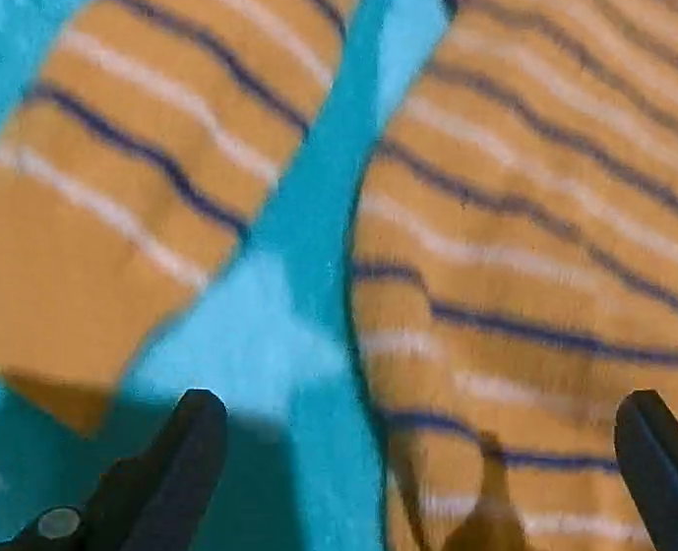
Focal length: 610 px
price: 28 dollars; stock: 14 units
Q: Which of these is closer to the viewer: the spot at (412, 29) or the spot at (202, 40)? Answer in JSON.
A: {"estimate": "spot at (202, 40)"}
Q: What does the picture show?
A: A mustard-yellow knit garment with navy and white stripes lies on a teal and light blue surface, with two dark gripper fingers at the bottom of the view.
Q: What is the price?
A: The price is 28 dollars.
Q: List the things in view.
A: A striped mustard garment with a sleeve, a teal and light blue fabric surface, and two dark gripper fingers.
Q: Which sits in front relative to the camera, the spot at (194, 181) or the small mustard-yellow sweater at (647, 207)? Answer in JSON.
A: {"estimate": "spot at (194, 181)"}
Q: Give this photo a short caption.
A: Striped mustard garment on teal fabric
